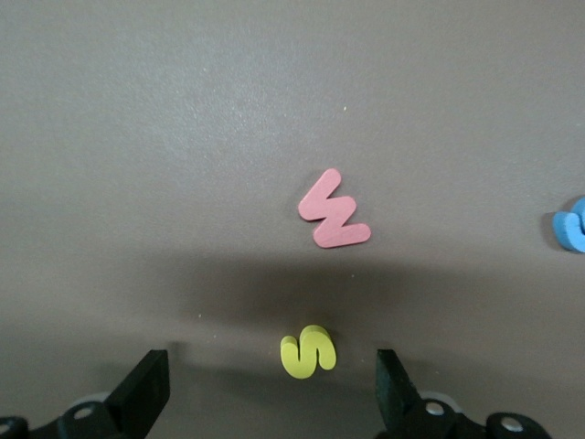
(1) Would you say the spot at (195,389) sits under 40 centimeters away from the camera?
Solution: yep
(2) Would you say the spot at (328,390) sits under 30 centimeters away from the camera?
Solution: yep
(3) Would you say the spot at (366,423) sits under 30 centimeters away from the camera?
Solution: yep
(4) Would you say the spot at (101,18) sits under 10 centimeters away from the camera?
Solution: nope
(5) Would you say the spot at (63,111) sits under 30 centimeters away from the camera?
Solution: yep
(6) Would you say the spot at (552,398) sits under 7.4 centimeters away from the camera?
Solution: nope
